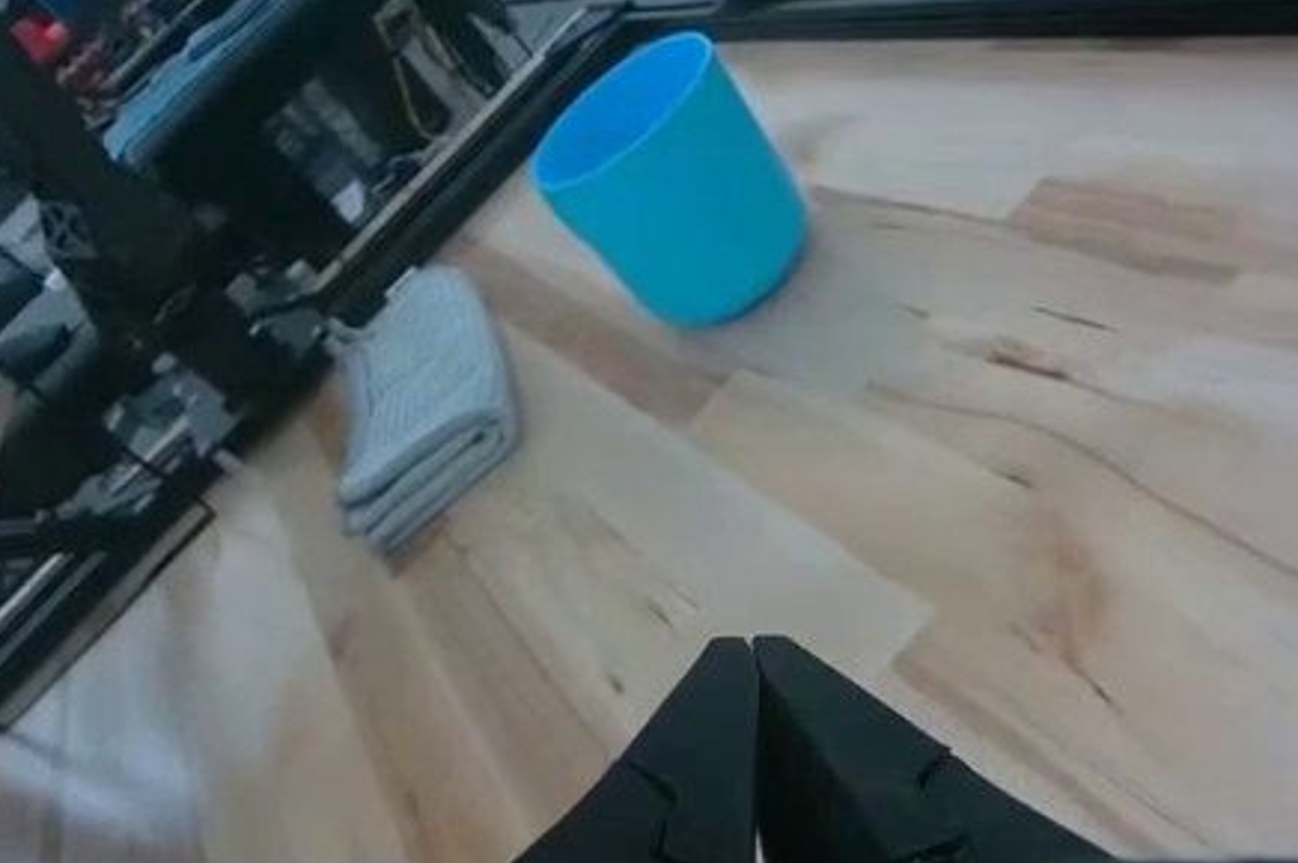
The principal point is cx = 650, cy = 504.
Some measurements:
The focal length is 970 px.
Q: In the camera's frame, with x forward, y right, z up, what is the (x, y, z) position of the blue mug in millimetres?
A: (353, 3, 123)
